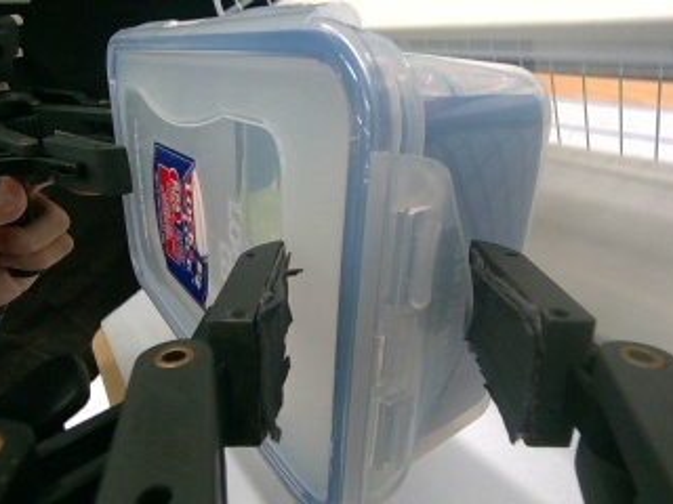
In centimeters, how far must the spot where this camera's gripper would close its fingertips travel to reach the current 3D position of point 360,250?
2.6

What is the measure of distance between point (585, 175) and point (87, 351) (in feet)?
4.218

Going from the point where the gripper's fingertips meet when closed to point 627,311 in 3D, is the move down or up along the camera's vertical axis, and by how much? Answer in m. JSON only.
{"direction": "down", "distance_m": 0.029}

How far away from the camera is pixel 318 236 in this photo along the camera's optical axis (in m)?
0.100

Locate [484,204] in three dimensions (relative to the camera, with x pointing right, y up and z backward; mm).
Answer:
(37, 12, -115)

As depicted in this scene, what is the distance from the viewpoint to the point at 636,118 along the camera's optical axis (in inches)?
15.20

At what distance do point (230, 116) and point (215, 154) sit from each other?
0.89 inches

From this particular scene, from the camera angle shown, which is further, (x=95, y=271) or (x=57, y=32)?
(x=95, y=271)

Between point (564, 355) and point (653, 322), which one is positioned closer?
point (564, 355)

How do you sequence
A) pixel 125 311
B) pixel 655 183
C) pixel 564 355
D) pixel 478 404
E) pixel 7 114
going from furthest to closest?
1. pixel 125 311
2. pixel 655 183
3. pixel 7 114
4. pixel 478 404
5. pixel 564 355

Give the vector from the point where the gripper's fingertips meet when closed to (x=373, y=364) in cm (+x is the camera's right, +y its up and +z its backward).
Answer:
(-0.1, -1.7, 1.6)

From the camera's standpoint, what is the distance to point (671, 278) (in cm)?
26.9

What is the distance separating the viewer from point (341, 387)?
0.317 feet

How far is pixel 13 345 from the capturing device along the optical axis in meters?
1.126

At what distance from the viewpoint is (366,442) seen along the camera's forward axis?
0.346 ft

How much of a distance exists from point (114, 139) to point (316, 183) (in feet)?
0.694

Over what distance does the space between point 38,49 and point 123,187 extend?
1.067 meters

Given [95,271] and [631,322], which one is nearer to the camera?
[631,322]

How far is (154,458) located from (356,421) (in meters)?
0.058

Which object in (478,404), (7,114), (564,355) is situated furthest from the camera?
(7,114)

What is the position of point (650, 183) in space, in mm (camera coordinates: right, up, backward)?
(223, 48, -320)

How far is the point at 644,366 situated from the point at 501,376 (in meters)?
0.025

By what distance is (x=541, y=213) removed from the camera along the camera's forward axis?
0.346 metres

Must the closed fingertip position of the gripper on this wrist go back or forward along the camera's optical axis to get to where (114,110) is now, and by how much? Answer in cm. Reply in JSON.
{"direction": "forward", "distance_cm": 12.7}

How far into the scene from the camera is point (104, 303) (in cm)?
124.1

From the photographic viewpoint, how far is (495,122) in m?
0.109

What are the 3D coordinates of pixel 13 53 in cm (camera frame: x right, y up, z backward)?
(-17.8, 11.0, -25.0)
